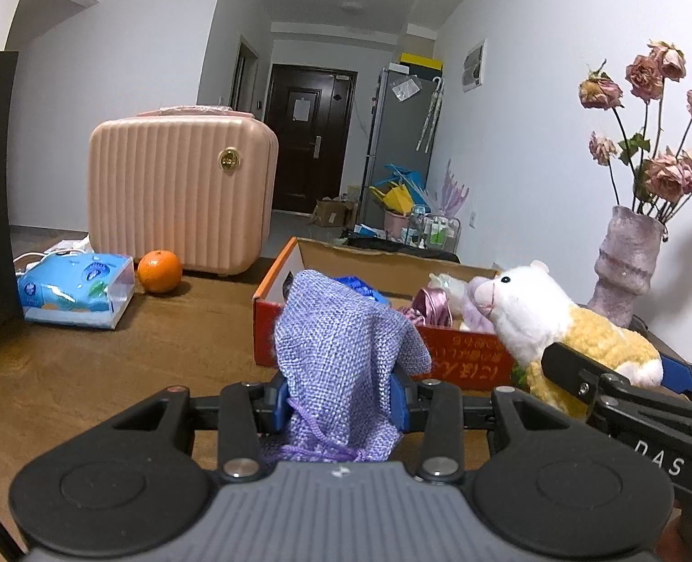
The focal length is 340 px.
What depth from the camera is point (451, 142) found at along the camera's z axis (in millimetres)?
2367

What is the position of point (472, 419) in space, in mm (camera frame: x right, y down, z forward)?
(40, 44, 97)

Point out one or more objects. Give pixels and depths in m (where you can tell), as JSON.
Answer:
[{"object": "blue packet", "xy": [358, 288]}, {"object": "cardboard box", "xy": [458, 349], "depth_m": 0.305}, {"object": "peach suitcase", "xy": [180, 190], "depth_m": 0.435}, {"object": "bench", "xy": [116, 358], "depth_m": 0.278}, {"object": "lavender pouch", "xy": [344, 358], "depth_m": 0.123}]

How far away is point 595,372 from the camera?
11.3cm

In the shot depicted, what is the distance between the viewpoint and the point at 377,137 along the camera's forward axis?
2.825 m

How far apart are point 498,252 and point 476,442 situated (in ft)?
4.759

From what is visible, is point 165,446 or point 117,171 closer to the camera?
point 165,446

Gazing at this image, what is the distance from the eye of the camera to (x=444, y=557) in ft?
0.118

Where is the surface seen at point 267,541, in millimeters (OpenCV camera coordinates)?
(-12, 39, 40)

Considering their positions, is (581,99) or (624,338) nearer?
(624,338)

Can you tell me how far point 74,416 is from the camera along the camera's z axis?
0.640 feet

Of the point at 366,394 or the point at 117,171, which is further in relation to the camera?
the point at 117,171

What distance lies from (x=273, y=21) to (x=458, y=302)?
4807 mm

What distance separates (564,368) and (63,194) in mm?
3742

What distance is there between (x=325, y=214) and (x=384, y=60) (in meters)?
2.349

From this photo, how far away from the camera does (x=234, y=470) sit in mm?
58

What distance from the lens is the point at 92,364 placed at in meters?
0.259

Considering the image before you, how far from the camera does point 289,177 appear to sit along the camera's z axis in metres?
4.677
